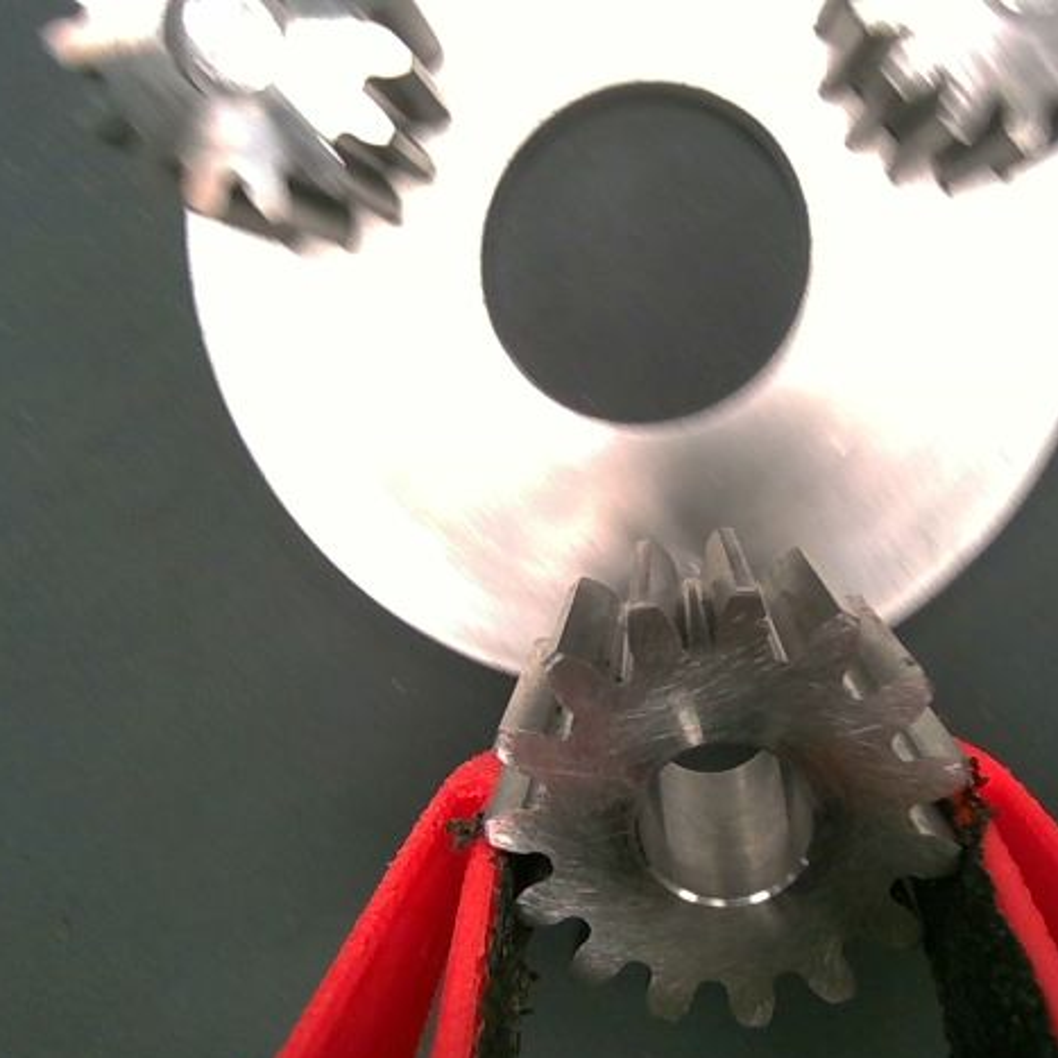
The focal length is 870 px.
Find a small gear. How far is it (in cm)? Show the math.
Position in the image: (735, 689)
Opposite edges: (525, 675), (902, 876)
Apparent span = sqrt((902 - 525)^2 + (876 - 675)^2) = 427 px
True span: about 3.8 cm
Depth = focal length * true span / apparent span = 870 * 3.8 / 427 = 7.7 cm
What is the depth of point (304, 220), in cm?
11.2
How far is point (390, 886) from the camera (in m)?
0.071
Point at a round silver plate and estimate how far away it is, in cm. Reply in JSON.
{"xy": [902, 420], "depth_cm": 13.7}
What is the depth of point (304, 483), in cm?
13.9
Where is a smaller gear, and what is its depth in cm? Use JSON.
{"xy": [973, 84], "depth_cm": 10.2}
